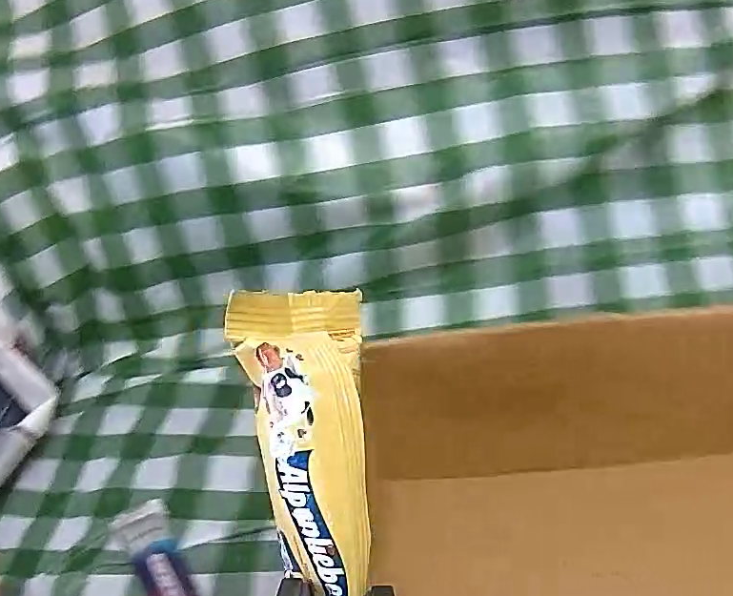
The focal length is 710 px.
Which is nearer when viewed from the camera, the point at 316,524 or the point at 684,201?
the point at 316,524

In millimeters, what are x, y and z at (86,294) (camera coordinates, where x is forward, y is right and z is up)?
(647, -266, 10)

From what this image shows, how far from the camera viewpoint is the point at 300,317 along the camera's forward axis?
0.149 metres

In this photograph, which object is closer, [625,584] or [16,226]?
[625,584]

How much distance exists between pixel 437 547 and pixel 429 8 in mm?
420

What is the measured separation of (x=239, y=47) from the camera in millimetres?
582

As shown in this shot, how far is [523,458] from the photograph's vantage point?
1.334 ft

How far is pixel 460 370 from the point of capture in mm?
378

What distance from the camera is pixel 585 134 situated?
0.541m

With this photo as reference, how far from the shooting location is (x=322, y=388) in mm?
143

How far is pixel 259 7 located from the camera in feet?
1.879

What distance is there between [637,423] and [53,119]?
518 millimetres

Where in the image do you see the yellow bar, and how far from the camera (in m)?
(313, 481), 0.135 m

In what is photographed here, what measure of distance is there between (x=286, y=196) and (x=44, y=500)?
31.5 centimetres

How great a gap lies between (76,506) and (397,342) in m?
0.304

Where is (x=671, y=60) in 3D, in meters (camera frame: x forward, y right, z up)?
(0.529, 0.248, 0.204)

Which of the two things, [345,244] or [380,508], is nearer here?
[380,508]

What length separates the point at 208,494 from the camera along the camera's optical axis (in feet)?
1.598

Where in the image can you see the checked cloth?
[441,80]
